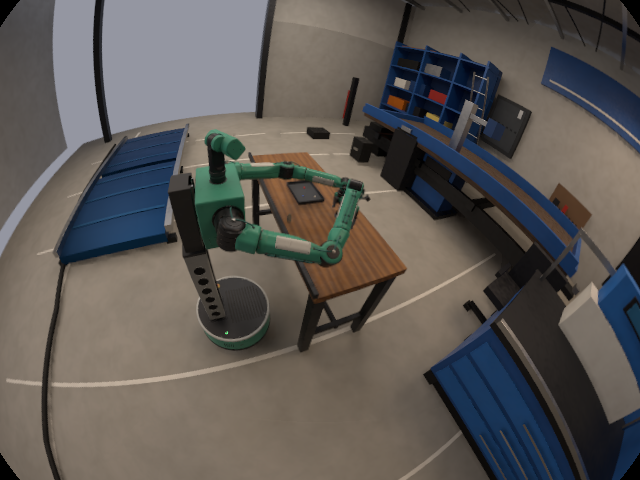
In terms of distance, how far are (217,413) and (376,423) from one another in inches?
46.10

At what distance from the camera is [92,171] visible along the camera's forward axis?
3.082 m

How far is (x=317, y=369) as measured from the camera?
1.615 m

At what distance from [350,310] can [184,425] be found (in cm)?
172.7

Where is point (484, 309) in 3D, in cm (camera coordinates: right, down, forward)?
(202.0, 85.3, 225.8)

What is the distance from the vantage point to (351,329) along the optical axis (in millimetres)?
1916

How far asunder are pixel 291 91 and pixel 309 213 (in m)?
6.183

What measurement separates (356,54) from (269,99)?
3.192 meters

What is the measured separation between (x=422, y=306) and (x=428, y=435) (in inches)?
51.60

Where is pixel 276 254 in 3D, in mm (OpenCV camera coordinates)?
(-164, 55, 862)

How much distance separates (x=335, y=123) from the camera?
6.646 metres

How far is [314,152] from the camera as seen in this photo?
179.39 inches

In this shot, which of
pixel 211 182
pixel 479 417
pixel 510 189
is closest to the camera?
pixel 211 182

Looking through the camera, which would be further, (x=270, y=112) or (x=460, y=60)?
(x=270, y=112)

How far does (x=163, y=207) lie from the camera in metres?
2.387

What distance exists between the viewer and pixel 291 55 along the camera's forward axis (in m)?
5.090

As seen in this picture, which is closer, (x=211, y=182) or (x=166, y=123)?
(x=211, y=182)

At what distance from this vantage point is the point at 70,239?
168.9cm

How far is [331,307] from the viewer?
2058mm

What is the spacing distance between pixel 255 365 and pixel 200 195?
1.353 metres

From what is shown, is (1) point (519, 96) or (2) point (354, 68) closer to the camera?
(1) point (519, 96)

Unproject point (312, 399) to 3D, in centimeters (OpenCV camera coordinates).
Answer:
(-5.5, 117.7, 143.1)

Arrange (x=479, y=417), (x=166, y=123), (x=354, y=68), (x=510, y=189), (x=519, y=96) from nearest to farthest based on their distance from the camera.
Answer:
(x=479, y=417) → (x=510, y=189) → (x=519, y=96) → (x=166, y=123) → (x=354, y=68)
